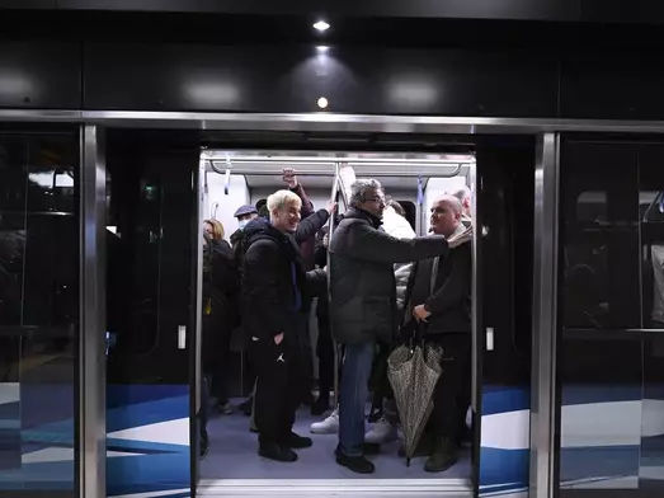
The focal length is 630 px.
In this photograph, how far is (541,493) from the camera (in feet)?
10.2

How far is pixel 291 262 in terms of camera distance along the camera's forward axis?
13.4ft

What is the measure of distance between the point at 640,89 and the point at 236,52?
192 cm

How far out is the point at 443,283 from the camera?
3.86 metres

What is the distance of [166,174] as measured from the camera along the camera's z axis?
339 centimetres

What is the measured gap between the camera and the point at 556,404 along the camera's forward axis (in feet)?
10.0

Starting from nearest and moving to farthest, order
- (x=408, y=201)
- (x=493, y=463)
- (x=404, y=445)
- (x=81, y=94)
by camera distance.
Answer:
(x=81, y=94)
(x=493, y=463)
(x=404, y=445)
(x=408, y=201)

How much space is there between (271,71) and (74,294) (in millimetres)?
1401

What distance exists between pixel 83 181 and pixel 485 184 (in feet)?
6.81

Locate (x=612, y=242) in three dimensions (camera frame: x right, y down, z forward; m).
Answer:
(1.44, -0.04, 3.20)

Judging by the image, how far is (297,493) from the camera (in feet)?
11.6

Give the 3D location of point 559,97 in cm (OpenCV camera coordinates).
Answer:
(107, -71, 294)

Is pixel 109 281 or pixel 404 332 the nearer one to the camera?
pixel 109 281

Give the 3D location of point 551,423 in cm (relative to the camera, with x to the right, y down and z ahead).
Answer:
(107, 85, 306)

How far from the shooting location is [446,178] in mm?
5327

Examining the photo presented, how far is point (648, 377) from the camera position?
10.9ft

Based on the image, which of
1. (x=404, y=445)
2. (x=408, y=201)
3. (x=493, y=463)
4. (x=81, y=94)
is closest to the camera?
(x=81, y=94)

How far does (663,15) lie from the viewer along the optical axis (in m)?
2.70

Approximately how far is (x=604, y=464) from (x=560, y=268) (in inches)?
42.9

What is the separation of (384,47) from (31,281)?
2034 mm

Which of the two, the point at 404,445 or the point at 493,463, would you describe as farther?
the point at 404,445

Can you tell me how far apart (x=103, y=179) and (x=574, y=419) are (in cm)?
266

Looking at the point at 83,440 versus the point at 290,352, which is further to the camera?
the point at 290,352
